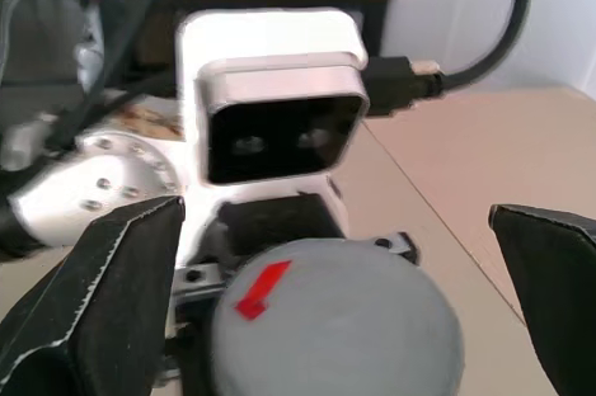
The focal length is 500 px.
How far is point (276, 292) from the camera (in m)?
0.107
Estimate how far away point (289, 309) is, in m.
0.103
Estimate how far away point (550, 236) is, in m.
0.083
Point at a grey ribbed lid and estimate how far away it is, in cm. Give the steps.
Position in the image: (353, 348)
Edge pixels: (214, 347), (461, 347)
Size in pixels = 461 - 214 = 247 px
Physical size ≈ 4.9 cm
Distance = focal length * physical size / size in pixels = 500 * 4.9 / 247 = 9.9 cm
